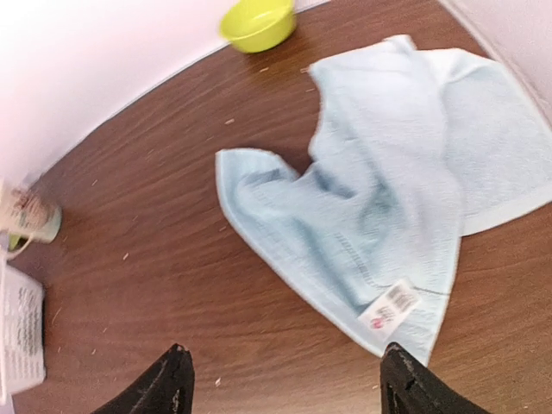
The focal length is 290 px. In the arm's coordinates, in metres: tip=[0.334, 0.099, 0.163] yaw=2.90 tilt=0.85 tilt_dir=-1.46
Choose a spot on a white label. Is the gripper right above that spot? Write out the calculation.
White label: pixel (392, 308)
Going straight down, the gripper lands at: (348, 333)
Gap right in the picture ≈ 0.034 m
Gap up in the picture ≈ 0.017 m
Picture right, in the arm's axes = (cos(yaw), sin(yaw)) = (cos(2.90), sin(2.90)) = (-0.971, 0.239)
Picture up, in the arm's axes = (-sin(yaw), cos(yaw)) = (-0.239, -0.971)
Move = gap right × picture right + gap up × picture up = 0.034 × (-0.971, 0.239) + 0.017 × (-0.239, -0.971) = (-0.037, -0.008) m
Target = tip + move = (0.334, 0.099) + (-0.037, -0.008) = (0.297, 0.091) m
Distance to move = √((-0.037)² + (-0.008)²) = 0.038 m
Lined up (within 0.02 m)? 0.038 ≥ 0.02, so no
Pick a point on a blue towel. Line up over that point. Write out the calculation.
Blue towel: pixel (429, 150)
Going straight down, the gripper lands at: (348, 333)
Gap right in the picture ≈ 0.087 m
Gap up in the picture ≈ 0.146 m
Picture right, in the arm's axes = (cos(yaw), sin(yaw)) = (cos(2.90), sin(2.90)) = (-0.971, 0.239)
Picture up, in the arm's axes = (-sin(yaw), cos(yaw)) = (-0.239, -0.971)
Move = gap right × picture right + gap up × picture up = 0.087 × (-0.971, 0.239) + 0.146 × (-0.239, -0.971) = (-0.119, -0.121) m
Target = tip + move = (0.334, 0.099) + (-0.119, -0.121) = (0.215, -0.022) m
Distance to move = √((-0.119)² + (-0.121)²) = 0.170 m
Lined up to begin with (within 0.02 m)? 0.170 ≥ 0.02, so no
